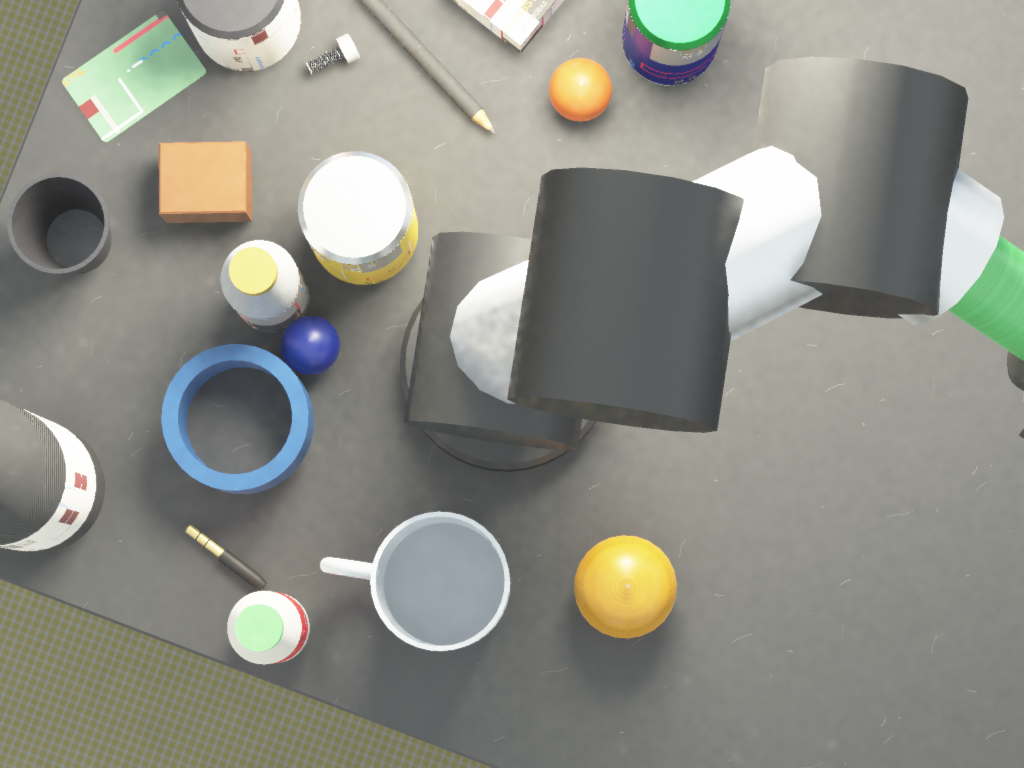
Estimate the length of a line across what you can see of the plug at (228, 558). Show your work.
Real size ≈ 6.5 cm
Edges: (187, 527), (263, 586)
Size in the image = sqrt((263 - 187)^2 + (586 - 527)^2) = 96 px
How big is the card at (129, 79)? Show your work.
Real size ≈ 8.5 cm
Edges: (83, 111), (185, 41)
Size in the image = sqrt((185 - 83)^2 + (111 - 41)^2) = 124 px
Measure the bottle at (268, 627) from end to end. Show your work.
Real size ≈ 4.6 cm
Edges: (268, 591), (268, 663)
Size in the image = 663 - 591 = 72 px
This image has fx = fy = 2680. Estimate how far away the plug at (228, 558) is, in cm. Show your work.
Depth = focal length * real size / size in the image = 2680 * 6.5 / 96 = 181.5 cm
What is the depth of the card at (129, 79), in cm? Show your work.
Depth = focal length * real size / size in the image = 2680 * 8.5 / 124 = 183.7 cm
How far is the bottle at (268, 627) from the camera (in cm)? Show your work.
Depth = focal length * real size / size in the image = 2680 * 4.6 / 72 = 171.2 cm
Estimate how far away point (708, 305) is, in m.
1.346
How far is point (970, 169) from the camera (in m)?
1.838
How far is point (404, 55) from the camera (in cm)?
184.7
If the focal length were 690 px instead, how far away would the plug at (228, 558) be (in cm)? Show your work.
Depth = focal length * real size / size in the image = 690 * 6.5 / 96 = 46.7 cm
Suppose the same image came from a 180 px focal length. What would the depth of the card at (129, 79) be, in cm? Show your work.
Depth = focal length * real size / size in the image = 180 * 8.5 / 124 = 12.3 cm
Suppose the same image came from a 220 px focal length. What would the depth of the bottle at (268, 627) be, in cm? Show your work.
Depth = focal length * real size / size in the image = 220 * 4.6 / 72 = 14.1 cm
